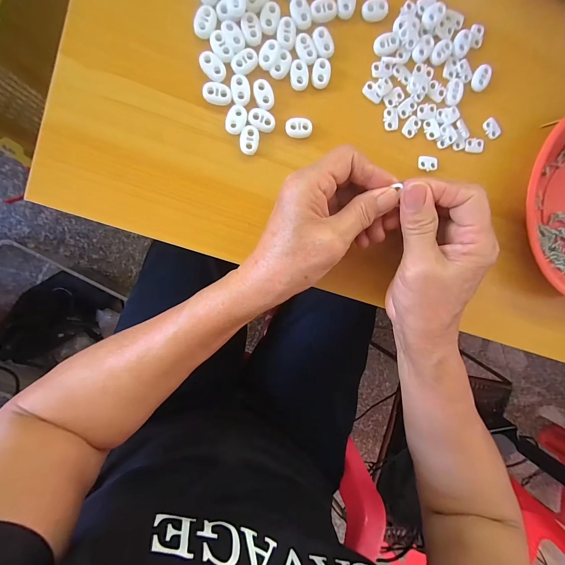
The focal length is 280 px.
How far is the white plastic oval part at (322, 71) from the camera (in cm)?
23.7
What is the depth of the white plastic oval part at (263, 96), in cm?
22.9
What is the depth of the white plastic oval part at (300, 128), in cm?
24.0
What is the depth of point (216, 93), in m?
0.22
